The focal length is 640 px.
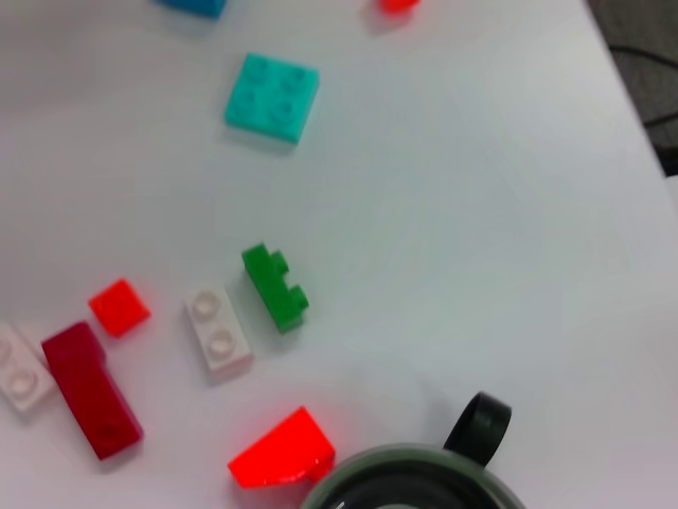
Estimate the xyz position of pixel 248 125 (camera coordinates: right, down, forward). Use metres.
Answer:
(-0.035, -0.055, 0.267)

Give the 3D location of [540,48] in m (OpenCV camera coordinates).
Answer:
(0.090, -0.091, 0.280)

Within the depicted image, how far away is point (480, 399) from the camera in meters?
0.210

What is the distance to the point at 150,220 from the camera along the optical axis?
10.12 inches

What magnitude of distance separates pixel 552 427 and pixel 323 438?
81 millimetres

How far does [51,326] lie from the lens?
0.244 meters

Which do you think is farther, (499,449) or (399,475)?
(499,449)

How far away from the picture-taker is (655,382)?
0.766 feet

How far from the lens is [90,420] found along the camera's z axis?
221 mm

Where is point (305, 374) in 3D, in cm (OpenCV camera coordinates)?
(-1.0, 4.3, 23.6)

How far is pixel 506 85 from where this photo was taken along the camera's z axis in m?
0.274

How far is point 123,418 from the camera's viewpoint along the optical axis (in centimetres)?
22.2

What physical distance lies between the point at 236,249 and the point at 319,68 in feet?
0.292

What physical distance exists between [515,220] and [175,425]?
150 mm

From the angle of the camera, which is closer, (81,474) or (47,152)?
(81,474)

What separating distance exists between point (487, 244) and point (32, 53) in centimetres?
21.2

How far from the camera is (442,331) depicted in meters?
0.241

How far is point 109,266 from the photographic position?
251 mm

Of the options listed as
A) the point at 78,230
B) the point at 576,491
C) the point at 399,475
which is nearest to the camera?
the point at 399,475

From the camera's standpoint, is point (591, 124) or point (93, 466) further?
point (591, 124)

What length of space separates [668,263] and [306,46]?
17.2 centimetres

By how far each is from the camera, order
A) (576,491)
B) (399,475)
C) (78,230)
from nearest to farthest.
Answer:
1. (399,475)
2. (576,491)
3. (78,230)

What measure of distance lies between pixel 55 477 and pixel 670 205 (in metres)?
0.250
